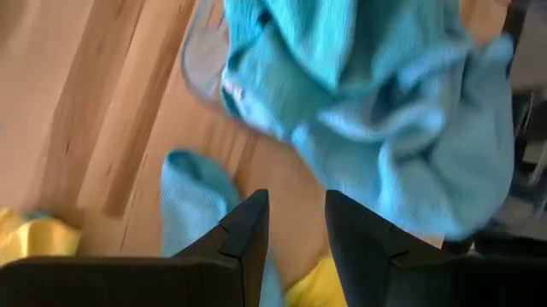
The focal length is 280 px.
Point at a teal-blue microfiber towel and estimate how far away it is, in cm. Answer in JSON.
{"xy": [367, 78], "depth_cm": 17.0}
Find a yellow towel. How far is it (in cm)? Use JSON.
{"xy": [40, 237], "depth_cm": 21.5}
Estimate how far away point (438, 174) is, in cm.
18.4
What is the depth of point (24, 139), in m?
0.250
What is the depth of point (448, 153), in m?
0.189
